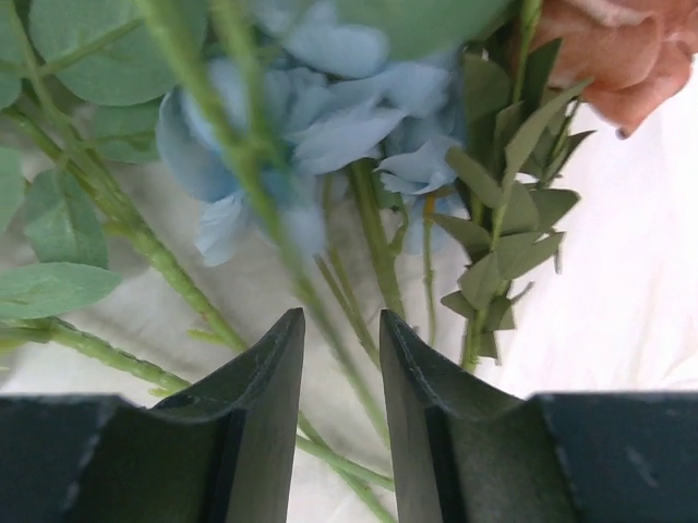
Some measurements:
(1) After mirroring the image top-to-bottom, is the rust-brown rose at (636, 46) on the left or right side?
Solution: Right.
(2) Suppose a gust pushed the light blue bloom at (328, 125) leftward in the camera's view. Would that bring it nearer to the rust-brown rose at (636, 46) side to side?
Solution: No.
